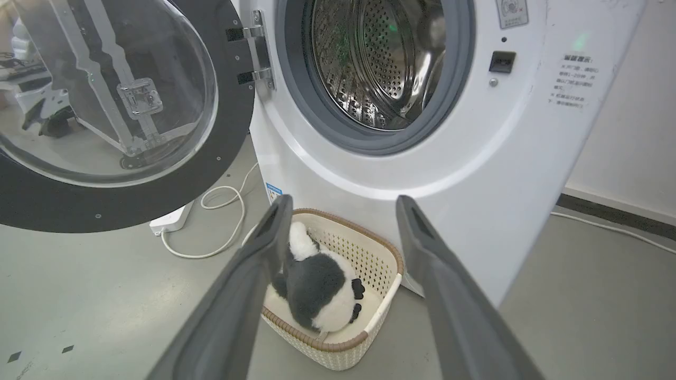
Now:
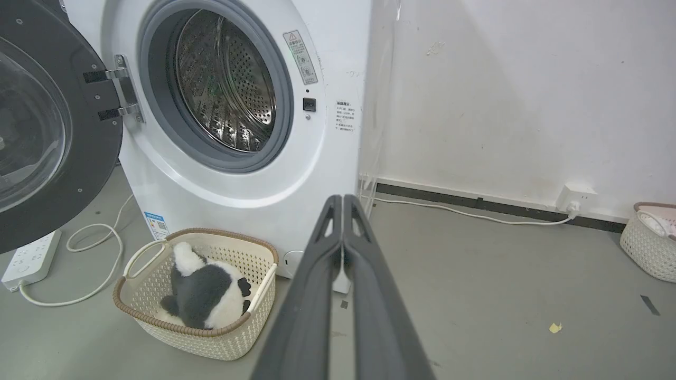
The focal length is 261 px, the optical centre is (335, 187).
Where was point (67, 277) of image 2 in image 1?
[198, 232]
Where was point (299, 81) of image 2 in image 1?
[493, 24]
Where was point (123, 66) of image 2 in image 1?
[260, 24]
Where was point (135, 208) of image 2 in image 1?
[258, 177]
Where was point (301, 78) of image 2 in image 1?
[497, 19]
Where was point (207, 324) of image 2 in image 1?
[314, 322]
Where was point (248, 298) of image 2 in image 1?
[360, 303]
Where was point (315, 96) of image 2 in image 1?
[515, 48]
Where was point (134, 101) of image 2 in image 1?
[267, 65]
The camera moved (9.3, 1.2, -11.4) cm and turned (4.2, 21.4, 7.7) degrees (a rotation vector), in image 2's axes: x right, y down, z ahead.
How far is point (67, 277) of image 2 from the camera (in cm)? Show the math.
In image 1: (198, 232)
Lens distortion: too large to triangulate
Estimated depth ≈ 70.0 cm
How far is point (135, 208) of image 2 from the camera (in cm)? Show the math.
In image 1: (258, 177)
Lens distortion: small
Corrected for the turn = (258, 177) rotated by (-4.2, -21.4, -7.7) degrees = (133, 216)
Shift in y = 216 - 208 = 8 px, too small to triangulate
Estimated depth ≈ 97.4 cm
